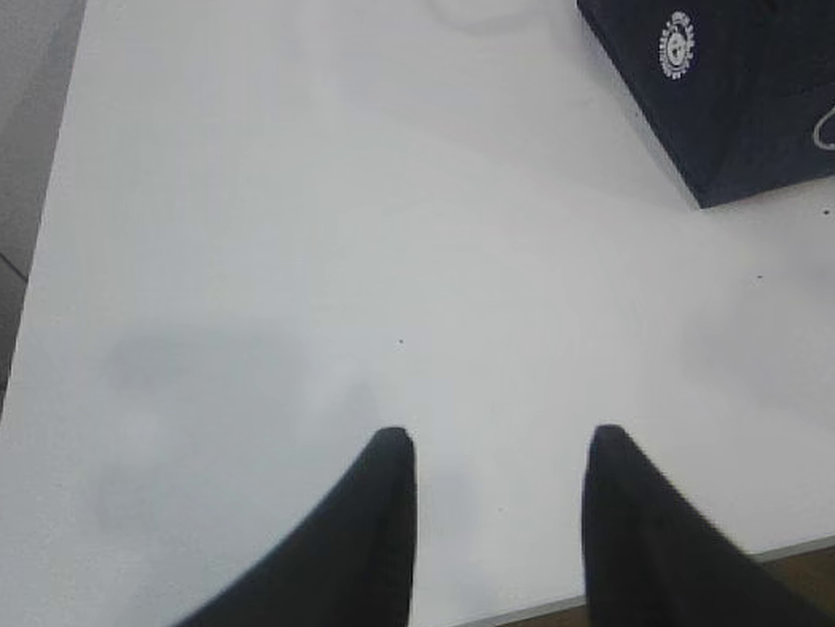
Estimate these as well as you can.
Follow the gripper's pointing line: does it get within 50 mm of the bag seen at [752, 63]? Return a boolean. false
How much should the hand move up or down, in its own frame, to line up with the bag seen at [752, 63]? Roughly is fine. up 4 cm
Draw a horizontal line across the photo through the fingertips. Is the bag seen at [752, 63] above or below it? above
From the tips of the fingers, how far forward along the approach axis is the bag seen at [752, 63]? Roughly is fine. 29 cm
